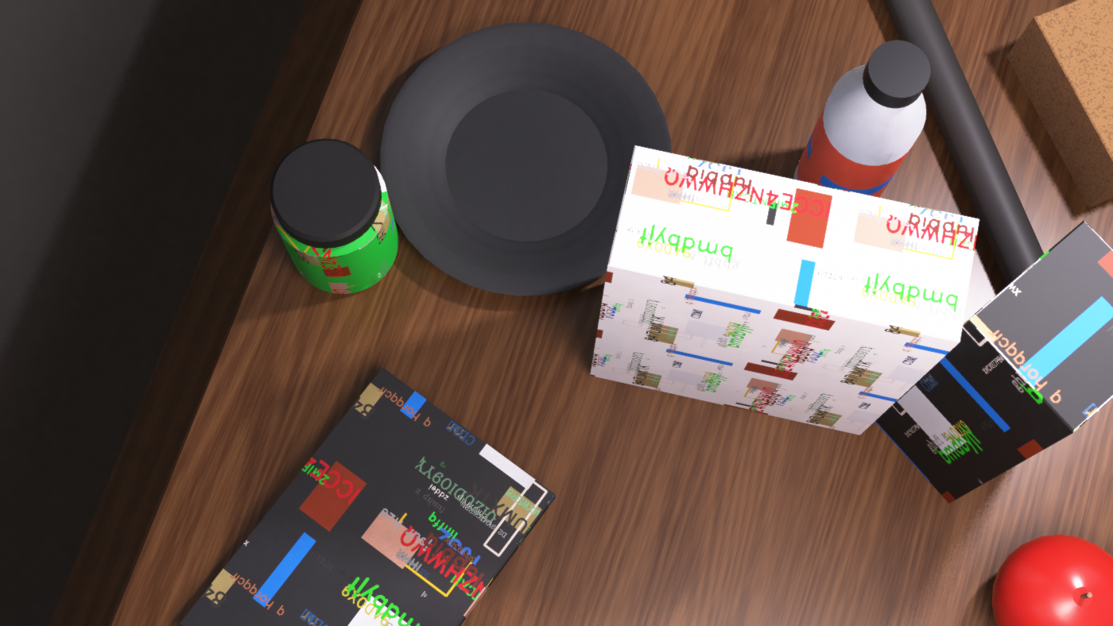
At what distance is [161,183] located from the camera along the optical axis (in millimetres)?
1355

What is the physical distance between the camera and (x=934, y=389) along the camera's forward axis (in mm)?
754

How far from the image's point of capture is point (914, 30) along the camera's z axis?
900 mm

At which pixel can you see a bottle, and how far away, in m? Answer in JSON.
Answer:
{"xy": [869, 122], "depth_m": 0.769}

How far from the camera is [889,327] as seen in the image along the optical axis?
66.1 centimetres

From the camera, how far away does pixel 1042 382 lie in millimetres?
659

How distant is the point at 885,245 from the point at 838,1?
30.6 cm

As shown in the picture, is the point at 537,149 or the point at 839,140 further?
the point at 537,149

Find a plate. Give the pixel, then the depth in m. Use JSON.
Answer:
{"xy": [517, 156], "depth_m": 0.896}

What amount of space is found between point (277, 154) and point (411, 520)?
0.805 m

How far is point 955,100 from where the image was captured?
88.6cm

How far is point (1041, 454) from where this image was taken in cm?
85.8

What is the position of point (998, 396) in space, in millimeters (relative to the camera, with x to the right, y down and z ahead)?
(198, 38, 694)

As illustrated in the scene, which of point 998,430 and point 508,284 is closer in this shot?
point 998,430

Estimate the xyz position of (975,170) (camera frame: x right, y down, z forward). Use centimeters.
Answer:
(23.7, -8.1, 87.7)

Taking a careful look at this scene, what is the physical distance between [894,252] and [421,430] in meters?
0.293

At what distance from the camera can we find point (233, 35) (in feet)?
4.643

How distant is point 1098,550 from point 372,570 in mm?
376

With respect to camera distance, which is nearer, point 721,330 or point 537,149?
point 721,330
